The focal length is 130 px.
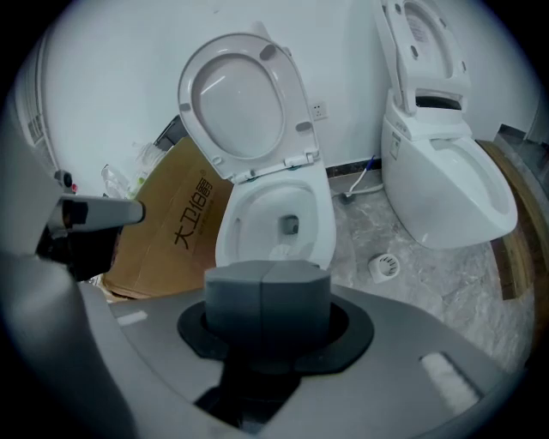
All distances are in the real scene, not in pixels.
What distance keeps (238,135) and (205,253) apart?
483mm

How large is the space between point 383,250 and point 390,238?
76 mm

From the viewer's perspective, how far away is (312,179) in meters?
0.361

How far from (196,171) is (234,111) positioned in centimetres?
36.9

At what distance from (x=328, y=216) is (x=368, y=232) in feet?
1.464

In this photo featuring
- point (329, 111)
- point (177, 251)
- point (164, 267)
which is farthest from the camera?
point (329, 111)

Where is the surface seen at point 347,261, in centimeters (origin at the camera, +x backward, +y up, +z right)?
(-54.3, -20.9, 32.9)

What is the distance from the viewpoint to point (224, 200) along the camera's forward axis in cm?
67.6

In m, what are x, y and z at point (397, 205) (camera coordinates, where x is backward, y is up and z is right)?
(-0.501, 0.059, 0.592)

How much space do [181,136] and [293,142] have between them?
537 millimetres

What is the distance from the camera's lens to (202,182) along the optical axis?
564mm

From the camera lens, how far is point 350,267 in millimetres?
526

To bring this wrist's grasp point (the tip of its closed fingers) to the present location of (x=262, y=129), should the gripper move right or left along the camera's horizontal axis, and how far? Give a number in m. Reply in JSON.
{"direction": "left", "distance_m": 0.034}

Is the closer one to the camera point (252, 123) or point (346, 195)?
point (252, 123)

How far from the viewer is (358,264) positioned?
1.698 feet

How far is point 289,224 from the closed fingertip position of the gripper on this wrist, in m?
0.501

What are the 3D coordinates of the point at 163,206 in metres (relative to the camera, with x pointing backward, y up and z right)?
(-0.382, 0.041, -0.416)

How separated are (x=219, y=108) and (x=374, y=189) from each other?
0.769 metres

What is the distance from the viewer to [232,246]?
1.294 ft

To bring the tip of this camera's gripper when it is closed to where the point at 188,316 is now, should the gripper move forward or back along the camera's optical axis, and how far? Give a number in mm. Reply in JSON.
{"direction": "back", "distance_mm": 63}

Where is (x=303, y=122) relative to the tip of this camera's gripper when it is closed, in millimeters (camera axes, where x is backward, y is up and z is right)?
(-172, 292, 72)

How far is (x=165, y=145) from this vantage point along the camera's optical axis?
452 mm

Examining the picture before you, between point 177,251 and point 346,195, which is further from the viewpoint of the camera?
point 346,195

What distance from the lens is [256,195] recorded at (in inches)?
18.95

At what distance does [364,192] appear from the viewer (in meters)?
0.627

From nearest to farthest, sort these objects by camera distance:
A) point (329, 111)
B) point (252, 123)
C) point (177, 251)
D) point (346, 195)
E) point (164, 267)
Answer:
point (252, 123)
point (164, 267)
point (177, 251)
point (329, 111)
point (346, 195)
